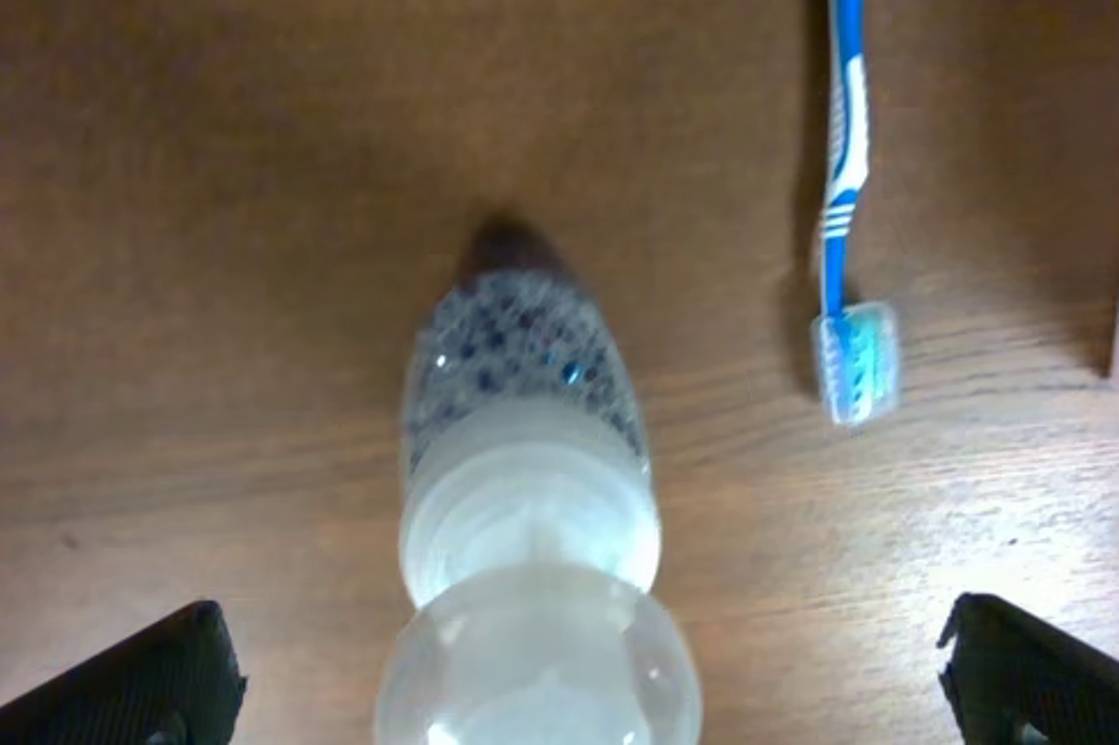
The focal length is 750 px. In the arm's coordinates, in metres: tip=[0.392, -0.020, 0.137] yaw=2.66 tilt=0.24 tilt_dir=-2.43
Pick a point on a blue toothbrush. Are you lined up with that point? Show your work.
Blue toothbrush: at (856, 335)
Where the gripper would land: (593, 638)
Gap right in the image ≈ 0.092 m
Gap up in the image ≈ 0.014 m
Image right, in the arm's axes = (cos(yaw), sin(yaw)) = (cos(2.66), sin(2.66)) = (-0.886, 0.463)
Image up, in the arm's axes = (-sin(yaw), cos(yaw)) = (-0.463, -0.886)
Move = gap right * image right + gap up * image up = 0.092 * (-0.886, 0.463) + 0.014 * (-0.463, -0.886) = (-0.088, 0.030) m
New position = tip + move = (0.392, -0.020) + (-0.088, 0.030) = (0.304, 0.010) m
Distance to move = sqrt((-0.088)^2 + 0.030^2) = 0.093 m
Lined up (within 0.02 m)? 0.093 >= 0.02, so no
